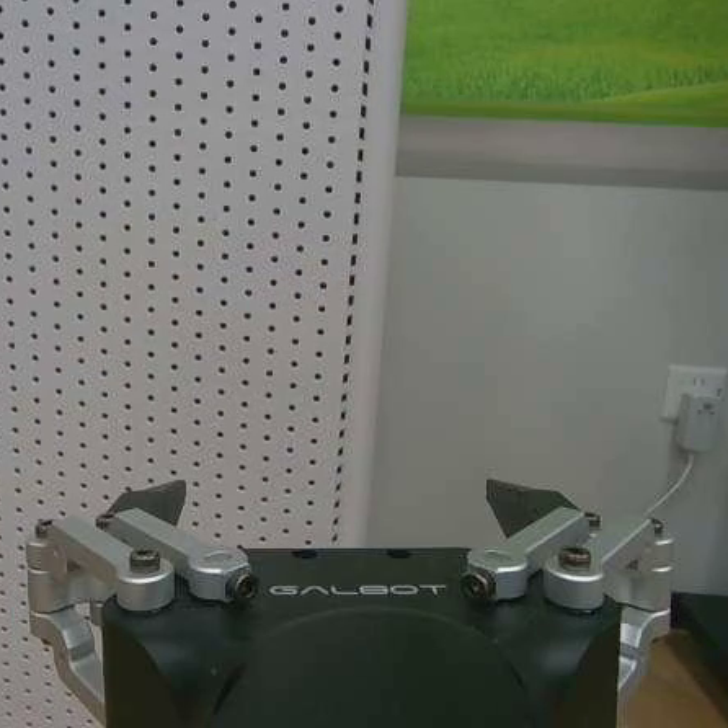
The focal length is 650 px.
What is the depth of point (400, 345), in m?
1.003
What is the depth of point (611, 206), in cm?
93.5
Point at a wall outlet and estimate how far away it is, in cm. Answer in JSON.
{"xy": [699, 381], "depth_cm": 96.6}
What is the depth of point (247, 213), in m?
0.448
